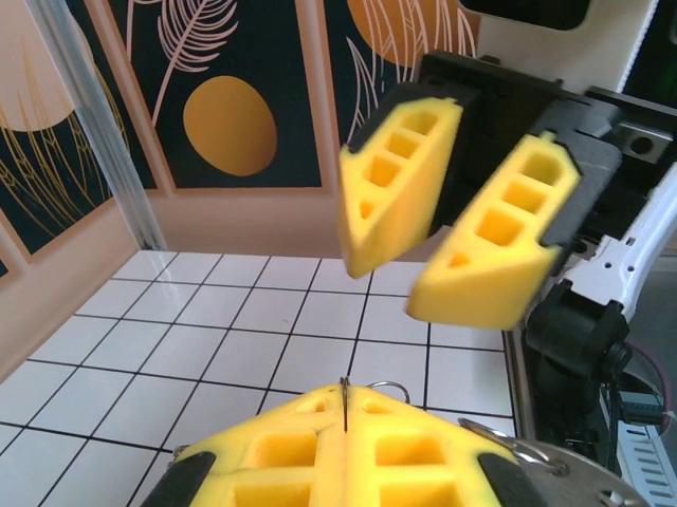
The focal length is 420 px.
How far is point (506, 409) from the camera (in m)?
0.481
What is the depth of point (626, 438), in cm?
43.8
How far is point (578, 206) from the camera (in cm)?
11.2
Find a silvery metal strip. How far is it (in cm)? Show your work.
Location: (102, 115)
Edges: (84, 129), (113, 117)
Apparent span = √((113 - 84)² + (129 - 117)²) = 31 px
True span ≈ 5.8 cm
Depth = focal length × true span / apparent span = 420 × 5.8 / 31 = 78.6 cm
